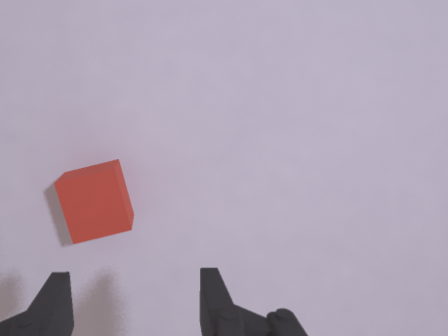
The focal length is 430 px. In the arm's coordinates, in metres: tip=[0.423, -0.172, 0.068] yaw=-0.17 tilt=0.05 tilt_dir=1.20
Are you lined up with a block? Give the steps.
Block: pixel (95, 201)
Going straight down, the gripper lands at: (144, 206)
Offset right in the image ≈ -0.025 m
Offset up in the image ≈ 0.012 m
Image right, in the arm's axes = (cos(yaw), sin(yaw)) = (cos(-0.17), sin(-0.17)) = (0.986, -0.169)
Image up, in the arm's axes = (-sin(yaw), cos(yaw)) = (0.169, 0.986)
Move = offset right × image right + offset up × image up = -0.025 × (0.986, -0.169) + 0.012 × (0.169, 0.986) = (-0.023, 0.016) m
Target = tip + move = (0.423, -0.172) + (-0.023, 0.016) = (0.400, -0.156) m
Distance to move = √((-0.023)² + 0.016²) = 0.028 m
Lined up (within 0.02 m)? 0.028 ≥ 0.02, so no
